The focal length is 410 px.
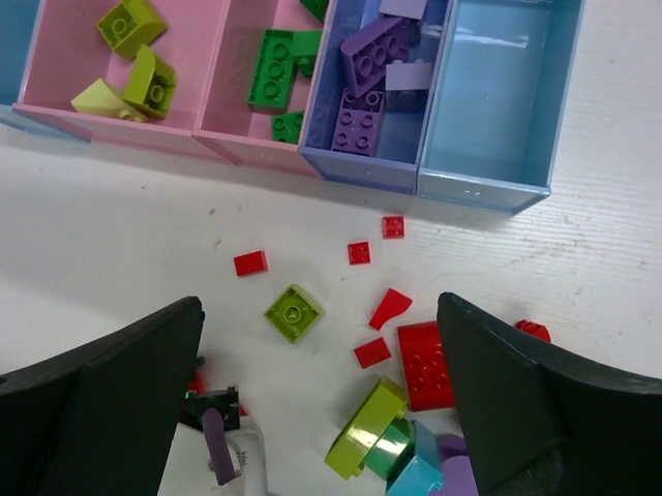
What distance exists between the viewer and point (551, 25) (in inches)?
11.45

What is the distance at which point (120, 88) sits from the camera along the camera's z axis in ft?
1.196

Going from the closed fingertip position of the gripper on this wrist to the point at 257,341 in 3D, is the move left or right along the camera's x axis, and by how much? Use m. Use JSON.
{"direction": "left", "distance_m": 0.056}

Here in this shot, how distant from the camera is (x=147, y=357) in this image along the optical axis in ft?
0.348

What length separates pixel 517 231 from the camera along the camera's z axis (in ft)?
0.974

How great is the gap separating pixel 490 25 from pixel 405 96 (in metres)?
0.091

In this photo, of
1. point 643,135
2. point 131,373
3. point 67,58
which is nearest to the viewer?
point 131,373

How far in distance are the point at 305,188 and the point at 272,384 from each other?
0.520ft

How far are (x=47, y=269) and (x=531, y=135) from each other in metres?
0.420

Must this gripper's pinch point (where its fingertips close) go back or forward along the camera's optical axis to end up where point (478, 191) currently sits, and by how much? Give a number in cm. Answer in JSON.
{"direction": "forward", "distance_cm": 10.5}

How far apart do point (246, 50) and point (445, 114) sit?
0.521 ft

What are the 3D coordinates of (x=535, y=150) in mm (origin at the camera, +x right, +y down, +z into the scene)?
(133, -66, 268)

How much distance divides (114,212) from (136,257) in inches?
1.85

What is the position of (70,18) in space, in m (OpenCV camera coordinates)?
(-0.211, -0.188, 0.325)

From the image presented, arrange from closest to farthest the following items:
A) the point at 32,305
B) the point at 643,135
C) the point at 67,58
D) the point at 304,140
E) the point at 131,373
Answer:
the point at 131,373
the point at 304,140
the point at 643,135
the point at 67,58
the point at 32,305

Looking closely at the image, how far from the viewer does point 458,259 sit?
0.995ft

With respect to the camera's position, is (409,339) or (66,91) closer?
(409,339)

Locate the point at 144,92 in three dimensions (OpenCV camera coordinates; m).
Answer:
(-0.150, -0.126, 0.323)

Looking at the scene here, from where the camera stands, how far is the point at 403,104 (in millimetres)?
306

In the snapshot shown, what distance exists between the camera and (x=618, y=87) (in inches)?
11.44

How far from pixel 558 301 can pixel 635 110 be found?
0.147 metres

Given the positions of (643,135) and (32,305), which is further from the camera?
(32,305)

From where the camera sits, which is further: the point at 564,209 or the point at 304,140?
the point at 564,209

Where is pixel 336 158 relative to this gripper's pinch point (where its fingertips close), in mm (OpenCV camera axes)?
(7, -76, 101)

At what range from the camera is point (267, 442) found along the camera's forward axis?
32.0 cm

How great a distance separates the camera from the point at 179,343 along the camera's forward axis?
0.128m

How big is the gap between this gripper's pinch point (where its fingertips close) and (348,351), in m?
0.175
